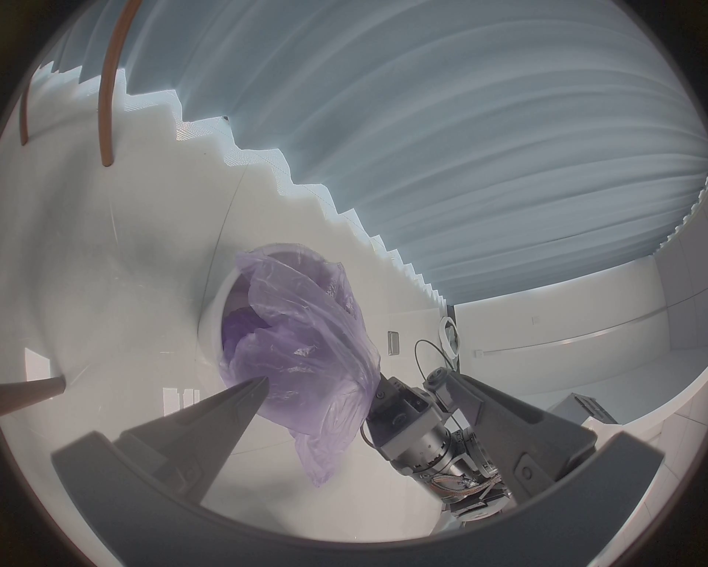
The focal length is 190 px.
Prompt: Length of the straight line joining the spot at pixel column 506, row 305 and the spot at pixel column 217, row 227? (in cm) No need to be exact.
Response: about 232 cm

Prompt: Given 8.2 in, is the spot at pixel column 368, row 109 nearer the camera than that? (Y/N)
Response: N

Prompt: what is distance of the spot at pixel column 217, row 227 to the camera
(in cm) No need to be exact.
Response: about 37 cm

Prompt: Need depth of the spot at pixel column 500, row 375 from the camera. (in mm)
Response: about 1541 mm

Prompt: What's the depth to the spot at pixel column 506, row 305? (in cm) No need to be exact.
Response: about 166 cm

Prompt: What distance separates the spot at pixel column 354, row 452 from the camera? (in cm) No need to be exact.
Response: about 53 cm

